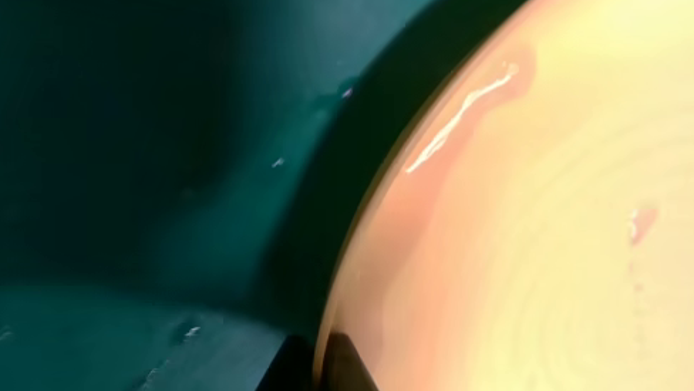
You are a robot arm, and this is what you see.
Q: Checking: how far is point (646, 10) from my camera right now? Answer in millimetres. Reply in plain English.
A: I'd estimate 94mm.
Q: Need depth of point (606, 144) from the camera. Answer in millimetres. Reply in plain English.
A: The camera is 102mm from point (606, 144).
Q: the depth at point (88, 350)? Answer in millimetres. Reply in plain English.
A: 94mm, roughly.
